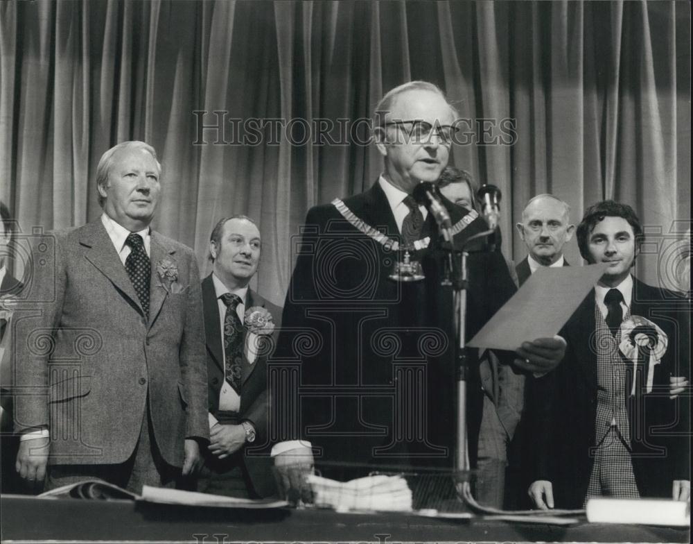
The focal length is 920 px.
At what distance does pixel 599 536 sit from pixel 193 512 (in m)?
1.10

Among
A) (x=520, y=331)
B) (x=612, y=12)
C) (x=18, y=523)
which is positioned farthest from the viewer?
(x=612, y=12)

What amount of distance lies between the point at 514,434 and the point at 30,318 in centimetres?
175

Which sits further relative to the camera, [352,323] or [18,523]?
[352,323]

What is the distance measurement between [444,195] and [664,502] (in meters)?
1.30

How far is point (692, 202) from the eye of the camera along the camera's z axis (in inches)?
137

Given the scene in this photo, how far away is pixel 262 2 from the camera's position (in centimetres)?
345

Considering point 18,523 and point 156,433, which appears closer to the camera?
point 18,523

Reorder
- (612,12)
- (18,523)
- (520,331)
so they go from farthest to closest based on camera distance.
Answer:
(612,12), (520,331), (18,523)

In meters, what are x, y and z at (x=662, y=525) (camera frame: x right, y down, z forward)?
(1.01, 0.81, 2.97)

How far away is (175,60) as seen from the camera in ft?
11.2

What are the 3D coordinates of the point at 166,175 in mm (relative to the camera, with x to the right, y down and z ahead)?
(-650, -347, 3342)

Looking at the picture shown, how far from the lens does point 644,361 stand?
11.1 ft

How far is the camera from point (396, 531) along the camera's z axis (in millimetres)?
2521

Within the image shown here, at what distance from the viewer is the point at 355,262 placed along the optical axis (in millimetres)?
3311

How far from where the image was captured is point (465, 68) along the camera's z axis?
136 inches

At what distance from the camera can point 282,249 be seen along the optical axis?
333 cm

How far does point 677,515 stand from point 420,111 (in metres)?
1.64

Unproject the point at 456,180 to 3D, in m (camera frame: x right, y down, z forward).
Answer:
(0.40, -0.33, 3.36)

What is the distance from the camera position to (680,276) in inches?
134

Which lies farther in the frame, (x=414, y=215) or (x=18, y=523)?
(x=414, y=215)

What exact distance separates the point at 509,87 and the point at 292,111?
2.67 feet

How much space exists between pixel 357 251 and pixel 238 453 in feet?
2.70
